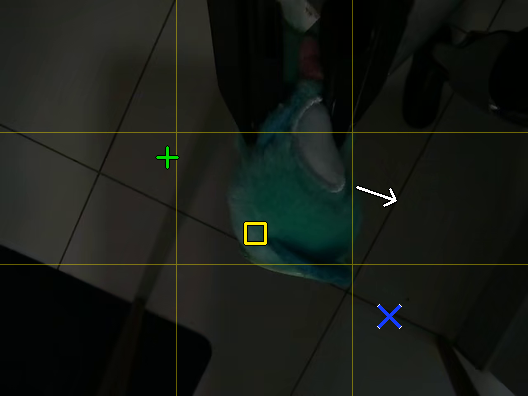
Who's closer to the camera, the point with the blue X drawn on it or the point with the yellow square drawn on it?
The point with the yellow square drawn on it
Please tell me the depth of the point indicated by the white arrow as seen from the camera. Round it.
~75 cm
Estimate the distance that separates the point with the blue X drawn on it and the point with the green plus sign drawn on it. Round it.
~66 cm
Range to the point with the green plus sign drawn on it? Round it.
~76 cm
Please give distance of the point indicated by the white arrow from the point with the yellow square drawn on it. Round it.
~72 cm
